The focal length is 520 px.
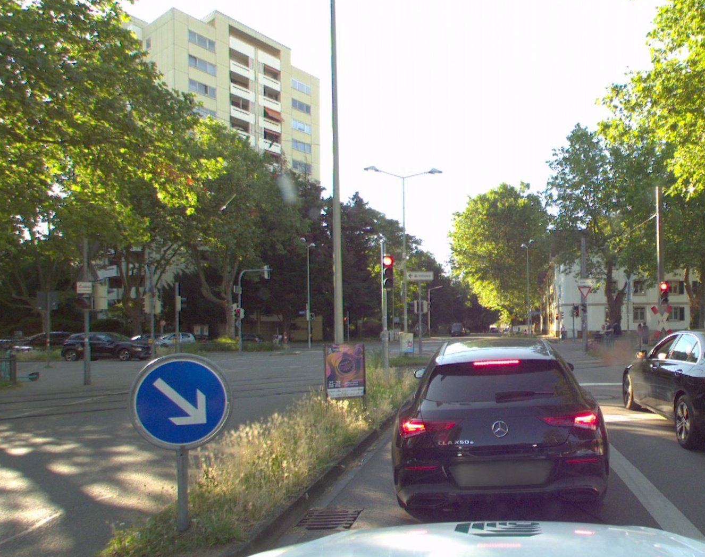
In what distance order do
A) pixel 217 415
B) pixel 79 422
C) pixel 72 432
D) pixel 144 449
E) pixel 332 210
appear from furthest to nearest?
pixel 79 422, pixel 72 432, pixel 332 210, pixel 144 449, pixel 217 415

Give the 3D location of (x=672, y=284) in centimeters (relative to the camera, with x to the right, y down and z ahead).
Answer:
(3566, 25, 5100)

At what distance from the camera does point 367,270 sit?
6430cm

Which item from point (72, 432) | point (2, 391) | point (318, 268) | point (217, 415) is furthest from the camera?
point (318, 268)

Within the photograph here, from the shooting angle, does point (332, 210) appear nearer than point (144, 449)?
No

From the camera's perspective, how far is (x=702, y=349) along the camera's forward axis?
524 centimetres

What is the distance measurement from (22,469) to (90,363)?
903 inches

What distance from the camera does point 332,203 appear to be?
8962 millimetres

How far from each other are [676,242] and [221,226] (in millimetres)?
31427

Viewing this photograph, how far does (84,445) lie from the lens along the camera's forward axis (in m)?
8.56

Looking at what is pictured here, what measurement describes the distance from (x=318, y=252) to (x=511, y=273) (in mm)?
22246

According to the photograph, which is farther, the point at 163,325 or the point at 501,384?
the point at 163,325

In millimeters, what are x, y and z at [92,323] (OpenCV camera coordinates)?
(-26828, 5200, 65815)

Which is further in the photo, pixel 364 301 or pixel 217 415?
pixel 364 301

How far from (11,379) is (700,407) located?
1969 cm

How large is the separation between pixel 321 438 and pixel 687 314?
2288 inches

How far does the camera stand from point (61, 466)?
7.30 metres

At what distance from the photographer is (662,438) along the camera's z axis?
19.0 ft

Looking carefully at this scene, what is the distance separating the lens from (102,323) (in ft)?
214

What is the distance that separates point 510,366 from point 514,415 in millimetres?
597

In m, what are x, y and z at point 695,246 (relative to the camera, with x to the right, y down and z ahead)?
(20.56, -2.17, 27.36)

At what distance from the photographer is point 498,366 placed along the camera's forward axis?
400 cm

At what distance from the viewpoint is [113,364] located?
91.2 ft
